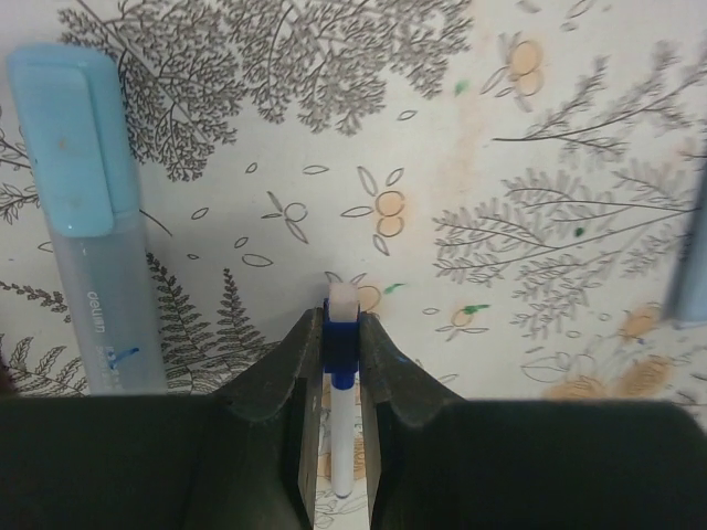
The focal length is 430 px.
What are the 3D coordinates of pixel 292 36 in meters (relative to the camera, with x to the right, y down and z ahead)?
(-0.014, -0.064, 0.118)

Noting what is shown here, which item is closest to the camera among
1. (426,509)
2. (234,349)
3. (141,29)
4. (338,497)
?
(426,509)

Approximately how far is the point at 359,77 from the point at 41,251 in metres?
0.108

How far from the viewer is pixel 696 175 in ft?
0.543

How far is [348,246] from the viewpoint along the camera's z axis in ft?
0.487

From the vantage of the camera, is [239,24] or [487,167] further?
[487,167]

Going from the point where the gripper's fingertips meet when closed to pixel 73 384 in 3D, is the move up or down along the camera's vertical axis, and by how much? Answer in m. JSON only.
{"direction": "down", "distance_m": 0.022}

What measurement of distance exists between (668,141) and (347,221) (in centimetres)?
12.3

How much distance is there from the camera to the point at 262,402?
0.073 m

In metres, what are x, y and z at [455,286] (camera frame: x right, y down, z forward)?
(0.042, 0.007, 0.165)

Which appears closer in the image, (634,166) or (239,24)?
(239,24)

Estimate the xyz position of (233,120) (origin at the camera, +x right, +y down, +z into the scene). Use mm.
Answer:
(-32, -43, 124)

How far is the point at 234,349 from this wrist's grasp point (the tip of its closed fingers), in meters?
0.041

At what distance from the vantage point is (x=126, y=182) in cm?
11.5

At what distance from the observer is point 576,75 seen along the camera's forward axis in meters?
0.139

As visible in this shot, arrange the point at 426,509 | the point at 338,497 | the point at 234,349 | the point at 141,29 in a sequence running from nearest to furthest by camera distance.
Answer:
the point at 426,509, the point at 141,29, the point at 234,349, the point at 338,497

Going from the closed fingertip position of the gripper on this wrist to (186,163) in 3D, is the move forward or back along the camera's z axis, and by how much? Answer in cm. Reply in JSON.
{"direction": "back", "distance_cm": 2.3}

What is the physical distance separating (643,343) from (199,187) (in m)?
0.206

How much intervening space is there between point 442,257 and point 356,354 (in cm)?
4.8

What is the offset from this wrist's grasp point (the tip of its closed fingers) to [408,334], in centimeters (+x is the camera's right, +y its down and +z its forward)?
(2.6, 0.7, 2.0)

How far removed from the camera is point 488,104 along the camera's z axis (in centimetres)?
13.7

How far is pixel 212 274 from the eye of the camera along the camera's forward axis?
0.468ft

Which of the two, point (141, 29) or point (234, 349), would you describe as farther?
point (234, 349)

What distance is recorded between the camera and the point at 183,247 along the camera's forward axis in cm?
13.7

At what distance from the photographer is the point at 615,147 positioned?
0.153 m

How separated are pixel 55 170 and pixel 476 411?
113 millimetres

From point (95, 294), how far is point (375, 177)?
0.090 meters
